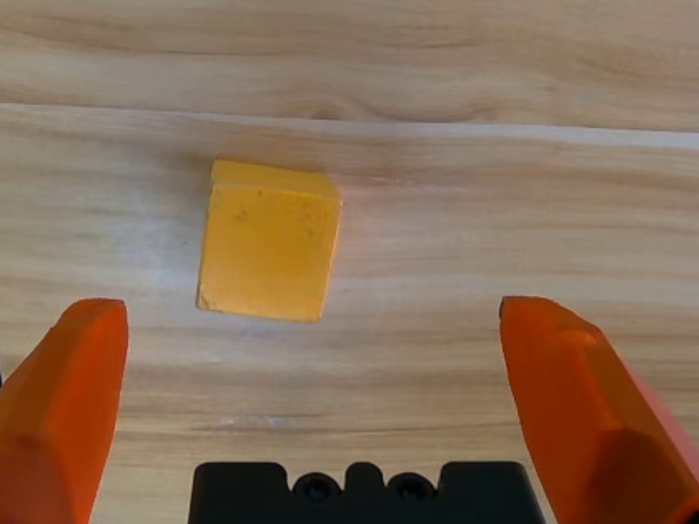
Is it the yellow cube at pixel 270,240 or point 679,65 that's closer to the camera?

The yellow cube at pixel 270,240.

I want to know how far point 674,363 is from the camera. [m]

0.270 m.

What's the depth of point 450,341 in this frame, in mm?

253 mm.

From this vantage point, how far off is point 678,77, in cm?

23.3 cm.

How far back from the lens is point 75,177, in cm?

21.5 cm.

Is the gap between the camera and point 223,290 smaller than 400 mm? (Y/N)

Y.

